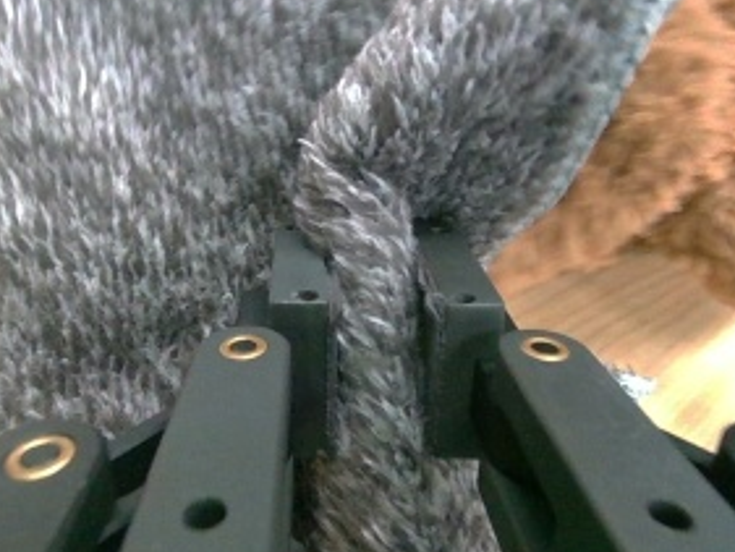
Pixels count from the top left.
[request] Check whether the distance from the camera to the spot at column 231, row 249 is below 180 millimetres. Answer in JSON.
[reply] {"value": true}
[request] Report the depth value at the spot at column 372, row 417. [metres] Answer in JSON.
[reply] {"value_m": 0.088}
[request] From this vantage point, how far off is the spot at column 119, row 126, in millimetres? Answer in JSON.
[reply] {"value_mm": 112}
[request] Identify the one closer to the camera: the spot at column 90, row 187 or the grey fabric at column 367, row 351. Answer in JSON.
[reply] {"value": "grey fabric at column 367, row 351"}
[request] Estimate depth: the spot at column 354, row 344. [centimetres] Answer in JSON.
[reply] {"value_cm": 8.9}
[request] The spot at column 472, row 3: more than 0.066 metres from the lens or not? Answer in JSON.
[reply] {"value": true}
